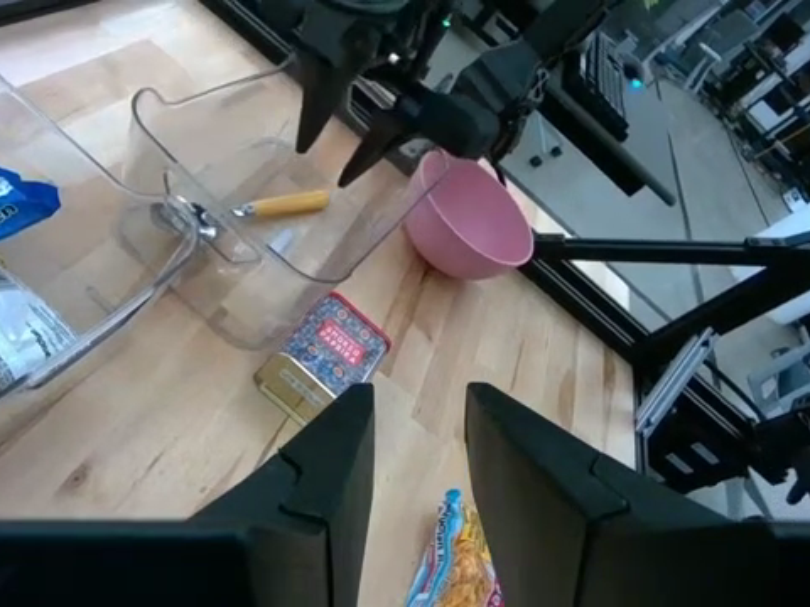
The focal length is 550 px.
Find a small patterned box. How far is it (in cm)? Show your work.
Pixel: (329, 356)
Endpoints: (284, 408), (364, 317)
Span in pixels = √((364 - 284)² + (408 - 317)²) = 121 px
Real span ≈ 8.9 cm
Depth = focal length × real span / span in pixels = 550 × 8.9 / 121 = 40.5 cm
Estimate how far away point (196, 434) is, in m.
0.34
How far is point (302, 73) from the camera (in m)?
0.39
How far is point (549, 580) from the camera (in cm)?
6.8
